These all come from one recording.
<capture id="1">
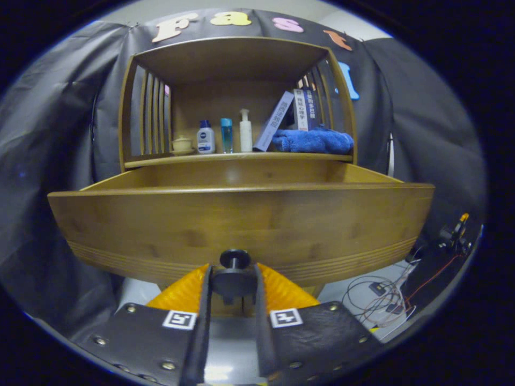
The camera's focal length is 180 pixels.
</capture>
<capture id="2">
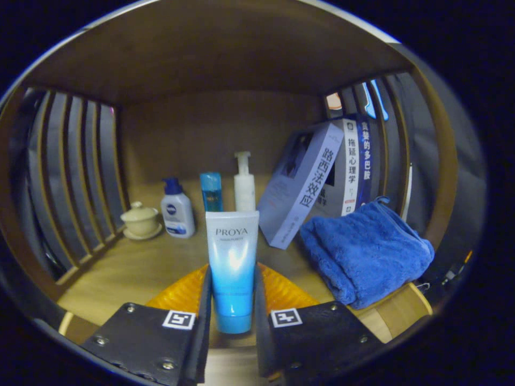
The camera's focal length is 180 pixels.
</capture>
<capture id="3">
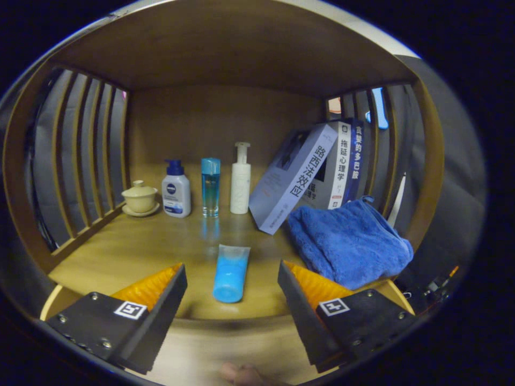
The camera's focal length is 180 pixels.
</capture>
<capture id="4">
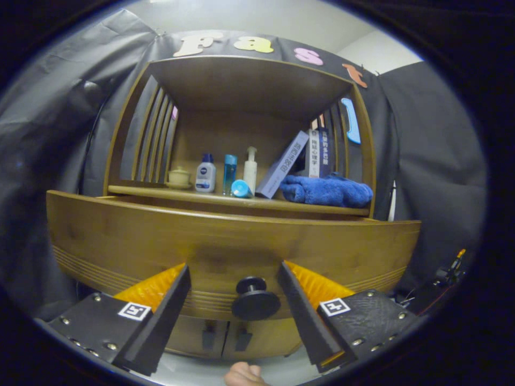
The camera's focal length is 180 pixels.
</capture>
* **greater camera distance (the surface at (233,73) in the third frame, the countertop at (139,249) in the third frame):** surface at (233,73) in the third frame
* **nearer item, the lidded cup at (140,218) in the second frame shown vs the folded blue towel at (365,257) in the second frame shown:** folded blue towel
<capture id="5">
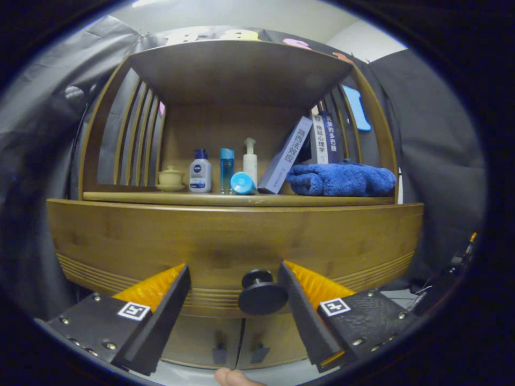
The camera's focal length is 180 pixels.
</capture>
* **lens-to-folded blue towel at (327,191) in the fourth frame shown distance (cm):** 30.8
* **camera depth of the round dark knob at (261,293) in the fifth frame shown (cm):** 11.5
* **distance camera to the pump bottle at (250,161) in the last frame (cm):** 50.7
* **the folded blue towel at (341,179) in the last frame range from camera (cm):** 23.9
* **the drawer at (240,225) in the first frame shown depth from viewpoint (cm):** 15.1
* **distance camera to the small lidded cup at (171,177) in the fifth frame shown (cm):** 43.3
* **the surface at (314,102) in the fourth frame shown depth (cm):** 49.9
